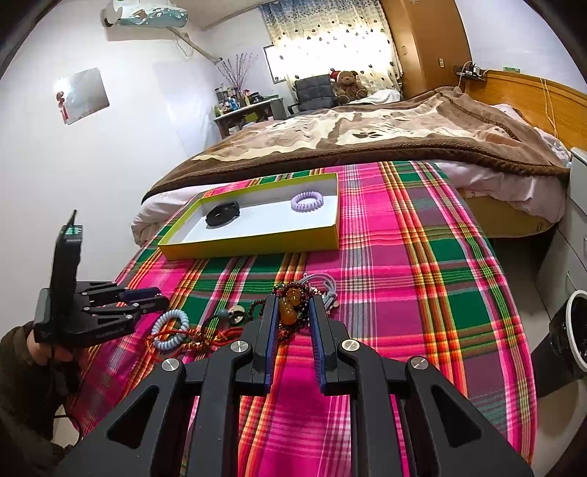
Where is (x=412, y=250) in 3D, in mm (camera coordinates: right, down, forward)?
(130, 5, 220)

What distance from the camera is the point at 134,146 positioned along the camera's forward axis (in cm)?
129.4

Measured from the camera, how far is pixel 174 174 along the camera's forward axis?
84.2 cm

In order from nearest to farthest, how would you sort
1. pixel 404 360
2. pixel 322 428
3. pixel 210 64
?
1. pixel 322 428
2. pixel 404 360
3. pixel 210 64

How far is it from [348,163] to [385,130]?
53.7 centimetres

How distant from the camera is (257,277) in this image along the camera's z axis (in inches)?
9.95

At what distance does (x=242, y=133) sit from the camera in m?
1.39

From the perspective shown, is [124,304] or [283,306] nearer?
[283,306]

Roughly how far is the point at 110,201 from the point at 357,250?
1606 millimetres

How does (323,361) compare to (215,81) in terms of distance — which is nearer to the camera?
(323,361)

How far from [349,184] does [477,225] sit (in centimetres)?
22.5

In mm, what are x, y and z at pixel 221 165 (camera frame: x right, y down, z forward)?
(-290, -330, 851)

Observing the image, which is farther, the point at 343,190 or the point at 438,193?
the point at 343,190

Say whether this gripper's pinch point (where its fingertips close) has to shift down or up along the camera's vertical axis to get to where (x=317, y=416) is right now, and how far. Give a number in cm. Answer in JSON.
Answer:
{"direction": "down", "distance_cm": 8.2}

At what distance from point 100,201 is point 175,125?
1070 millimetres

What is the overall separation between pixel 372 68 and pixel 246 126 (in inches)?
64.50

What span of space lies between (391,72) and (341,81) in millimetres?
599

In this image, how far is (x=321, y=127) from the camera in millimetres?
1089

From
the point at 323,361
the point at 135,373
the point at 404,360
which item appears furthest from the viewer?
the point at 135,373

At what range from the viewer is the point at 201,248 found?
11.67 inches

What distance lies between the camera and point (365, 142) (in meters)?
0.76

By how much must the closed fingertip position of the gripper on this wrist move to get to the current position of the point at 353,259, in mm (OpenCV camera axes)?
(64, -22, 107)

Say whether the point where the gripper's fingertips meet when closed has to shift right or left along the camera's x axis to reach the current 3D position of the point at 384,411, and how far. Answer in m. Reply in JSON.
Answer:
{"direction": "right", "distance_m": 0.024}

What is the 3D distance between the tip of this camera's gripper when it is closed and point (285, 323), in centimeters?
1.1

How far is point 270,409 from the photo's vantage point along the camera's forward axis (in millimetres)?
135

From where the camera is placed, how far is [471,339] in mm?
127

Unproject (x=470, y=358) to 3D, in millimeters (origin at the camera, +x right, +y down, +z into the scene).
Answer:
(137, 86, 117)
